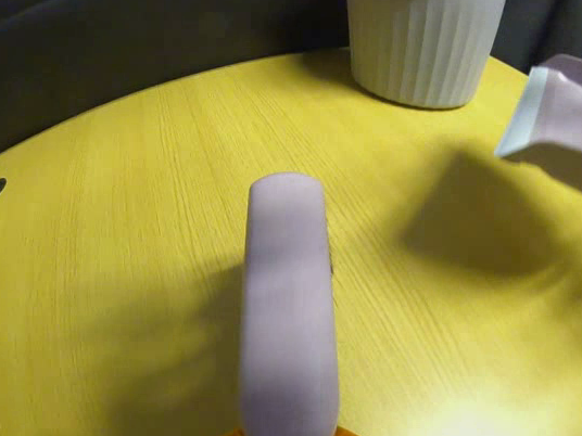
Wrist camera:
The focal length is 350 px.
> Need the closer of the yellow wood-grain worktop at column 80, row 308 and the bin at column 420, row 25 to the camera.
The yellow wood-grain worktop.
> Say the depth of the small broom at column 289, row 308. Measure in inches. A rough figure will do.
Around 4in.
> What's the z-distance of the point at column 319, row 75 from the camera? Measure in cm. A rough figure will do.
Around 45cm.
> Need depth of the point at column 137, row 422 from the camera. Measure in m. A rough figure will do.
Around 0.16m.
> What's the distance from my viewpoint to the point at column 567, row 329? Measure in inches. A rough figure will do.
Around 7in.
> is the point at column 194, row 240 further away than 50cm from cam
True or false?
False.
